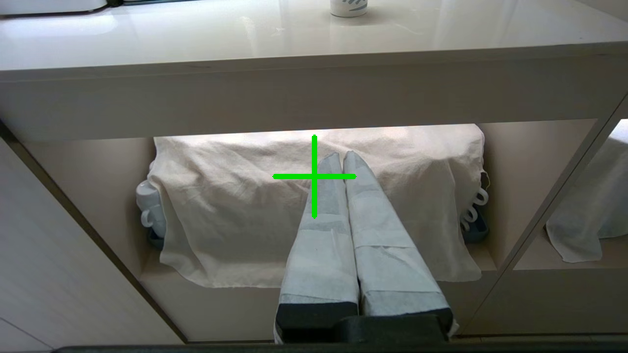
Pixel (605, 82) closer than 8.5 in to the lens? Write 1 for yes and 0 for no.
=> 0
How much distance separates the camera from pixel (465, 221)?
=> 28.8 in.
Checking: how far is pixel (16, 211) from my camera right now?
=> 21.0 in.
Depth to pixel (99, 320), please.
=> 32.8 in.
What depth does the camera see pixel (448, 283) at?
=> 29.1 in.
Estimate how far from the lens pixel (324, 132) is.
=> 28.3 in.
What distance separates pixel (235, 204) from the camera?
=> 27.5 in.
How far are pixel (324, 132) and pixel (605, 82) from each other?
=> 18.5 in.
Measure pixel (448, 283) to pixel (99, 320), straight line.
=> 35.0 in.
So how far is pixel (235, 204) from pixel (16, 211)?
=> 14.4 in.
